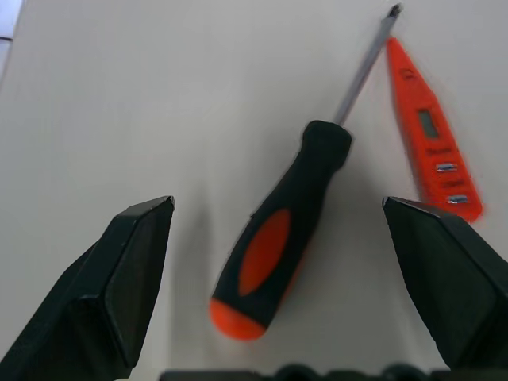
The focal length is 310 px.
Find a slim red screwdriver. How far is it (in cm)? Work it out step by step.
Position in the image: (429, 155)
Edges: (404, 141), (447, 122)
Size in the image = sqrt((447 - 404)**2 + (141 - 122)**2) = 47 px
Real size ~ 1.9 cm
Distance from the camera = focal length * real size / size in the image = 310 * 1.9 / 47 = 12.5 cm
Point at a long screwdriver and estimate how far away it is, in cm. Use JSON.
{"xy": [282, 239], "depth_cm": 11.0}
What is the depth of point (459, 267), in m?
0.067
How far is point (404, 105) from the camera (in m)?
0.139
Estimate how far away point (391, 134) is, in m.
0.139
